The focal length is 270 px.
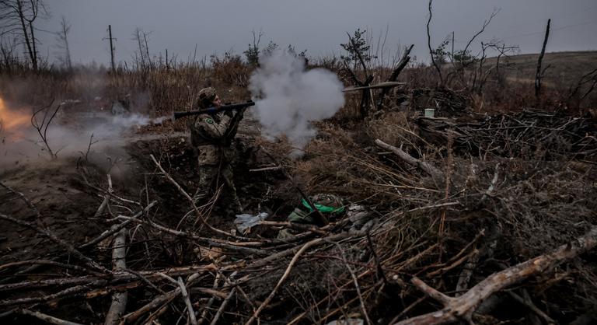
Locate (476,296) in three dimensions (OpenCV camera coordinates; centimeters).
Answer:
(87, 65, 133)

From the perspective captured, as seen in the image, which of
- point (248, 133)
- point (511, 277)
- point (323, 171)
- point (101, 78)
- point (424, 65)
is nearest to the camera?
point (511, 277)

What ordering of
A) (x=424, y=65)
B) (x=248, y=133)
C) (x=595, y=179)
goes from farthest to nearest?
(x=424, y=65)
(x=248, y=133)
(x=595, y=179)

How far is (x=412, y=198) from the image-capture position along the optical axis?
86.7 inches

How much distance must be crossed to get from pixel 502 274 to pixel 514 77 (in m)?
27.0

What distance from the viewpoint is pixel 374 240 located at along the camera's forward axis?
6.68 feet

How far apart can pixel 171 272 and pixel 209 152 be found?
3.21m

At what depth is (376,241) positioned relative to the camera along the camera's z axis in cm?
202

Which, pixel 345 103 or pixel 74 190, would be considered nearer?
pixel 74 190

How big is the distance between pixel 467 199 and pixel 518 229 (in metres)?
0.34

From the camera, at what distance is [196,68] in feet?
42.1

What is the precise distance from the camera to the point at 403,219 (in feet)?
6.67

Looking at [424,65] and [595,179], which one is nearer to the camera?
[595,179]

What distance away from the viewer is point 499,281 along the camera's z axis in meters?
1.44

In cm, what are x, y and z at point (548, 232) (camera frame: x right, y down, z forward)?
(145, 41, 158)

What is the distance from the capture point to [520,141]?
319 cm

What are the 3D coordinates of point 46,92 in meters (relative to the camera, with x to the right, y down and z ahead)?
(-8.56, -2.39, 9.23)

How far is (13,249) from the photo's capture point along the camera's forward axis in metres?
2.87

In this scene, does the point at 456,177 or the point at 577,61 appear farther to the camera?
the point at 577,61

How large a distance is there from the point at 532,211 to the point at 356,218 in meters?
1.29

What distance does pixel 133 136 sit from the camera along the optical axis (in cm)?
711

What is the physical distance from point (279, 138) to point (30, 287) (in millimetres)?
5493

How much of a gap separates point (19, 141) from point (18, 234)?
420 cm
